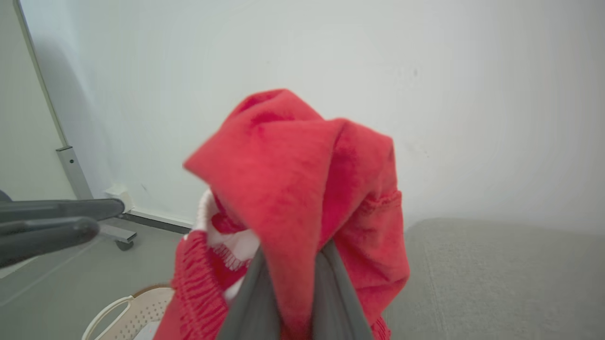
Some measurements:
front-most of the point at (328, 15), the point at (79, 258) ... point at (328, 15)
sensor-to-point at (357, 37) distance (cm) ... 48.2
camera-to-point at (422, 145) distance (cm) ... 53.5
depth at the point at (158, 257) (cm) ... 81.8
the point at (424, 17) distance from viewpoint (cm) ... 43.4
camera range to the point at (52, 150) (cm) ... 68.6
